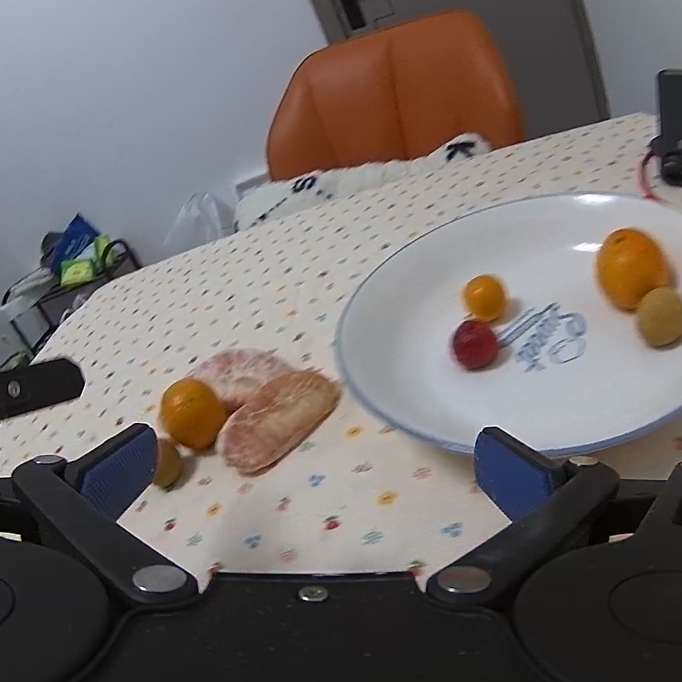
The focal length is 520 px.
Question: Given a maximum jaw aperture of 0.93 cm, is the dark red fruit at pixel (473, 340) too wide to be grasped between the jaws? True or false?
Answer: True

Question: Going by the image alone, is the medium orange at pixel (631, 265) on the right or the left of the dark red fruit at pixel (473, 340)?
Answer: right

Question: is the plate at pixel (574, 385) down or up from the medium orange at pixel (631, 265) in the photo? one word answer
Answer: down

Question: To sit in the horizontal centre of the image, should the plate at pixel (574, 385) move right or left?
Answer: left

